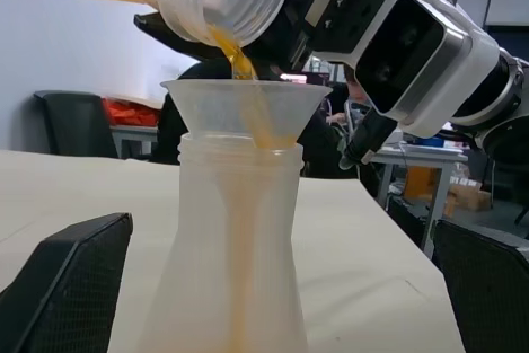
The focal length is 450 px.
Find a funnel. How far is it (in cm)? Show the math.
Pixel: (214, 106)
Edge pixels: (243, 137), (246, 80)
Apparent size = sqrt((246 - 243)**2 + (137 - 80)**2) = 57 px
Actual size ~ 1.7 cm
Distance from the camera = focal length * actual size / apparent size = 450 * 1.7 / 57 = 13.4 cm
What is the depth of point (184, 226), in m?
0.15
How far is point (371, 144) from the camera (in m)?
0.23
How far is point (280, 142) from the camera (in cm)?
13.8
